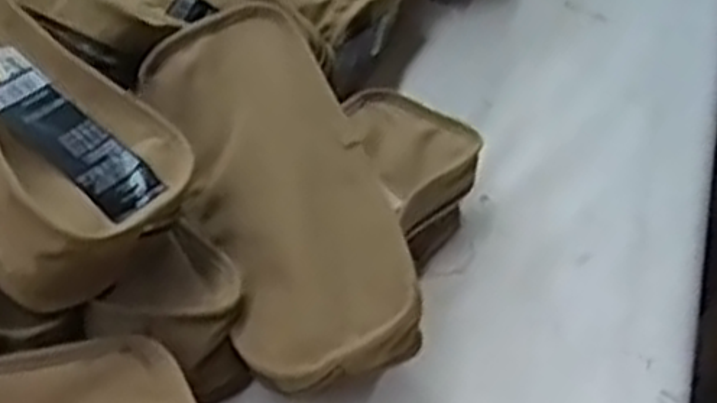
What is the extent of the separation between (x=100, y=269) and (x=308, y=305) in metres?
0.095

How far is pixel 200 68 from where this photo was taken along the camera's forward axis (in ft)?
1.781

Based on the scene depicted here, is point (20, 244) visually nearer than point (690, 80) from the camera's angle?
Yes

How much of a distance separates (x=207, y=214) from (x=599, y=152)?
13.07 inches

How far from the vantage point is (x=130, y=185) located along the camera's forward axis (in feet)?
1.493

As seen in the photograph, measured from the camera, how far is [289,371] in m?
0.480

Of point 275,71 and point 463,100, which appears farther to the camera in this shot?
point 463,100

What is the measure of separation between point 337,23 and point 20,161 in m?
0.292

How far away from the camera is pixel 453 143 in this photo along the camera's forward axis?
0.647 metres

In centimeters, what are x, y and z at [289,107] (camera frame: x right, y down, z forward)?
(-3.3, -4.5, 52.0)

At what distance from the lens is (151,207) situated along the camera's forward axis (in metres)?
0.456

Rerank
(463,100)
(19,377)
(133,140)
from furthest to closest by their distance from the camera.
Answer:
1. (463,100)
2. (133,140)
3. (19,377)

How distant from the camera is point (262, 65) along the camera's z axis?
53.2cm

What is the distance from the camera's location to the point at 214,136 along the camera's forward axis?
1.745 feet

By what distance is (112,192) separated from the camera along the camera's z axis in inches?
17.67

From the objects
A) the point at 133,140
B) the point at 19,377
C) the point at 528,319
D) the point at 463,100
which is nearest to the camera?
the point at 19,377

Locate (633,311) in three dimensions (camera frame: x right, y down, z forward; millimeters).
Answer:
(149, 60, 606)

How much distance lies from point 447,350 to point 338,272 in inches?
4.03

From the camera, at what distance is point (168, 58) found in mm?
546

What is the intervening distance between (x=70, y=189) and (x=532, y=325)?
0.264 metres

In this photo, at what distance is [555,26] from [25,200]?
608 millimetres

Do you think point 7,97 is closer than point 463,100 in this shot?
Yes

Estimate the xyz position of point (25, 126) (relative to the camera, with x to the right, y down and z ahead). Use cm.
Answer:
(-14.1, -3.2, 45.4)
